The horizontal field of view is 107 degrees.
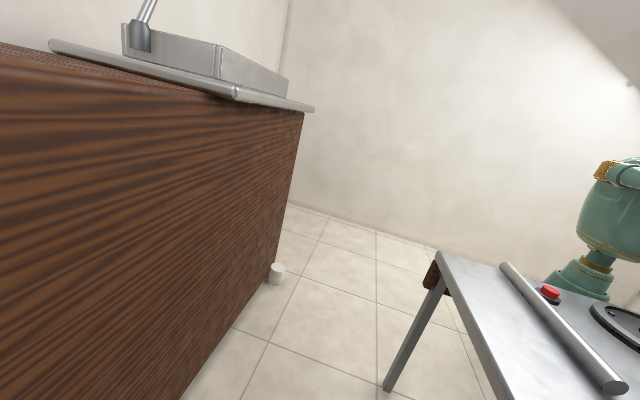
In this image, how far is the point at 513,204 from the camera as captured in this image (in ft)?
8.40

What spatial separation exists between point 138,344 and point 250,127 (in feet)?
2.38

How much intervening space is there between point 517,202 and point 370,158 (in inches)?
63.79

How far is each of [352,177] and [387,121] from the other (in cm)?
72.6

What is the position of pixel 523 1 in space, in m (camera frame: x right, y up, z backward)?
(1.763, 1.720, -2.067)

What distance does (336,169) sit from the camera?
286.4 centimetres

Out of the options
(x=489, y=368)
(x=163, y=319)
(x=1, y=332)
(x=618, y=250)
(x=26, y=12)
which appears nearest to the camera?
(x=1, y=332)

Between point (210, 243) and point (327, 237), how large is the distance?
5.780 feet

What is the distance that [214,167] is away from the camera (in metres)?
0.73

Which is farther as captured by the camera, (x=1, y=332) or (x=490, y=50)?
(x=490, y=50)

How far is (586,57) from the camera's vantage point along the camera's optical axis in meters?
2.09

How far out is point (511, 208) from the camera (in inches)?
101.41

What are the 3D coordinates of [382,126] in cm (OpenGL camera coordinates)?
(68.4, 80.4, -261.0)

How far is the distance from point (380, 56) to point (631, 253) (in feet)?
7.58

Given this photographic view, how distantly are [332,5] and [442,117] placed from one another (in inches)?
62.09

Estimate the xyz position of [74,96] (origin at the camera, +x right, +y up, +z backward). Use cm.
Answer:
(-35.7, 15.1, -34.7)

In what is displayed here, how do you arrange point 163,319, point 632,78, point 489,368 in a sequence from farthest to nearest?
point 632,78
point 163,319
point 489,368

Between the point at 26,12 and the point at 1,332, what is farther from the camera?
the point at 26,12

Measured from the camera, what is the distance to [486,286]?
2.632 ft

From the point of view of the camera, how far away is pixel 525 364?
20.97 inches

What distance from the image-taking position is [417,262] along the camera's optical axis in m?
2.48

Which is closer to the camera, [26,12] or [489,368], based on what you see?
[489,368]

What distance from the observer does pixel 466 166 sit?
254.9 cm
